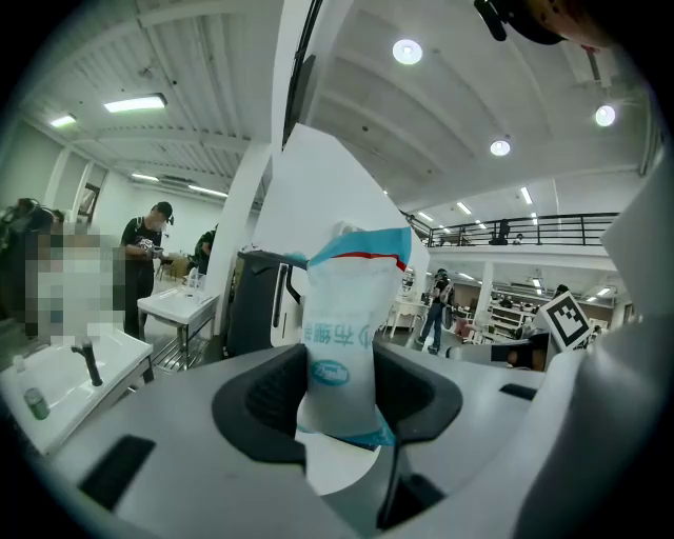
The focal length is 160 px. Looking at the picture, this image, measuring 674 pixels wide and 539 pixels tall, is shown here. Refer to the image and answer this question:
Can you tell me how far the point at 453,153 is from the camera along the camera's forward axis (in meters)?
4.63

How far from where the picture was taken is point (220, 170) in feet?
9.09

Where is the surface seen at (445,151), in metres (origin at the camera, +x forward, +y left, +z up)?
(4.704, -4.263, 4.539)

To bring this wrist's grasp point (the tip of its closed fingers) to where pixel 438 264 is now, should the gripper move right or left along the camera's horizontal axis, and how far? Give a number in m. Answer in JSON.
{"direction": "right", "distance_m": 4.437}

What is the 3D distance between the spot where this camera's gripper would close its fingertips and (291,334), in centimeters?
146.4

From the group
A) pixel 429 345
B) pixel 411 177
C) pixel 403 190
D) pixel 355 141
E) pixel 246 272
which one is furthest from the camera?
pixel 403 190

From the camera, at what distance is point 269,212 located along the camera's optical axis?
2.53m

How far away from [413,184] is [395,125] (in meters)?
3.56

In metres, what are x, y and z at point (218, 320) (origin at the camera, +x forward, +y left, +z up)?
(1.539, 1.354, -0.616)

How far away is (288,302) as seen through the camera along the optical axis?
1.36 metres

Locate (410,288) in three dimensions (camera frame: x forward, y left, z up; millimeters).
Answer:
(3781, -1838, -554)

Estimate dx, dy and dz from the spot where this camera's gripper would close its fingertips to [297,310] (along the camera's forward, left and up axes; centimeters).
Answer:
(129.7, 36.6, -34.0)

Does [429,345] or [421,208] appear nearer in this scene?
[429,345]

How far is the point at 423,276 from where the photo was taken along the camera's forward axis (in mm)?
3976

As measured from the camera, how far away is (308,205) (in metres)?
2.75

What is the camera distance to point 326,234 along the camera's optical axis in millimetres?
2898

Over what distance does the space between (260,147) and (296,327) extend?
210.1cm

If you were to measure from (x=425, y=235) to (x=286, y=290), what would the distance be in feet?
23.22

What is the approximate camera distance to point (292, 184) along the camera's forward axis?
2.63 m

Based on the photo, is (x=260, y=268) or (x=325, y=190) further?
(x=325, y=190)

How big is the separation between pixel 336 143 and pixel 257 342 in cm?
372.3

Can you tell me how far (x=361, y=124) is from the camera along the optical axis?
4641 mm

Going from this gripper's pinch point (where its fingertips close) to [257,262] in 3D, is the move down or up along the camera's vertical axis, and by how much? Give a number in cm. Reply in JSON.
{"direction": "up", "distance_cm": 8.9}

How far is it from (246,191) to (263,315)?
137.9 cm

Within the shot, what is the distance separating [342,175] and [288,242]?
1739mm

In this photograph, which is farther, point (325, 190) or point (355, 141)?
point (355, 141)

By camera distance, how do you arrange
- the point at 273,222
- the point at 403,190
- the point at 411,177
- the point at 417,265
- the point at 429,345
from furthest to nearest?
the point at 403,190
the point at 411,177
the point at 417,265
the point at 429,345
the point at 273,222
